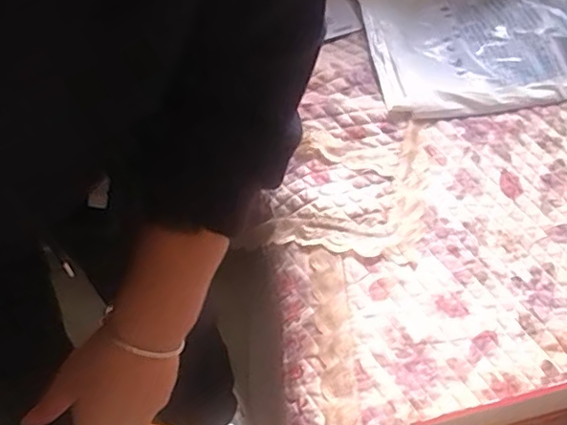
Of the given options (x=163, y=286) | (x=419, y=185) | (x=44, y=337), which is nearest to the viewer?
(x=163, y=286)

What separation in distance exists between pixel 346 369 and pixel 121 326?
502 millimetres

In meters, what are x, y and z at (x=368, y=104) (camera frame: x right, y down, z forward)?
(0.172, -0.211, 1.099)

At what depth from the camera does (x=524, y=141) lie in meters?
1.066

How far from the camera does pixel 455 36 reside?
1.197 metres

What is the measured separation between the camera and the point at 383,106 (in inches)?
42.84

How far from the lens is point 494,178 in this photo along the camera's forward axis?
3.338 feet

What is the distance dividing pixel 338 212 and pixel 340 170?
0.303 ft

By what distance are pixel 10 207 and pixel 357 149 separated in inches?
26.22

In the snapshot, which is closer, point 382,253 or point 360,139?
point 382,253

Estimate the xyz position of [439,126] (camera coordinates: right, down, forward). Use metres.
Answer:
(0.313, -0.170, 1.089)

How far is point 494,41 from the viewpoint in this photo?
3.851 feet

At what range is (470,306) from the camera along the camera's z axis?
87.1 cm

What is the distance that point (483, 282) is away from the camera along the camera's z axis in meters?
0.895

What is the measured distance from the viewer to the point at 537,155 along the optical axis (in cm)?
105.0

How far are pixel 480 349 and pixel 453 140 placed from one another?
17.00 inches

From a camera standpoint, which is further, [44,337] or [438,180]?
[438,180]

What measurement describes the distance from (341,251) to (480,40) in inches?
23.71

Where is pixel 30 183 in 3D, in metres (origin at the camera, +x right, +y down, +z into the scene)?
(-0.212, -0.022, 0.497)

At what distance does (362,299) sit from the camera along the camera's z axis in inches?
34.74

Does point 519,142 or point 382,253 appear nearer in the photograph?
point 382,253

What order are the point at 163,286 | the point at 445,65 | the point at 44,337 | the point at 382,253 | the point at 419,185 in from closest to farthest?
the point at 163,286
the point at 44,337
the point at 382,253
the point at 419,185
the point at 445,65

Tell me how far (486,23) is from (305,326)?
795mm
